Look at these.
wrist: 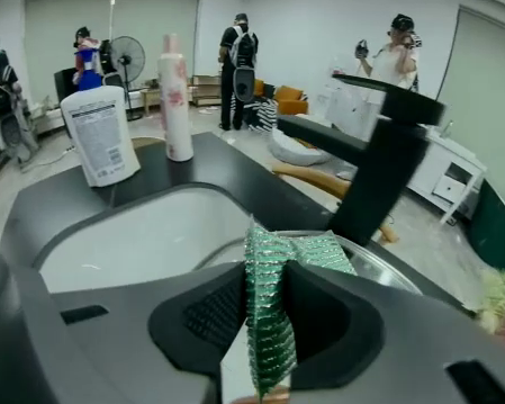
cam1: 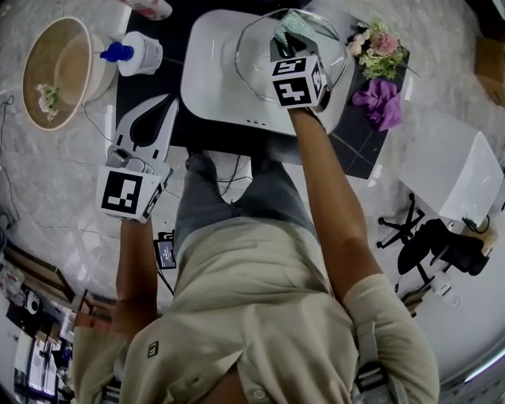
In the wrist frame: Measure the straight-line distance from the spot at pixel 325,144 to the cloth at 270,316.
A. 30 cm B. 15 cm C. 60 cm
B
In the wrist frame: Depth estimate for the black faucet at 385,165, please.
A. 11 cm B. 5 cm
A
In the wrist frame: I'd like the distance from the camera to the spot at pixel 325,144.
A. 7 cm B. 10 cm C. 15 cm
C
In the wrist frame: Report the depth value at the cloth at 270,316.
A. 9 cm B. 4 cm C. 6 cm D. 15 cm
A
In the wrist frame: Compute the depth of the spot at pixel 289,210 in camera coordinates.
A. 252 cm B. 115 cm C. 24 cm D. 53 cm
C
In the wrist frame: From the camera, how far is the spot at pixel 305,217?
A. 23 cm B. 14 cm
A
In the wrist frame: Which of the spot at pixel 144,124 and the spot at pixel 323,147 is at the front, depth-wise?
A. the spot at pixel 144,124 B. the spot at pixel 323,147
B
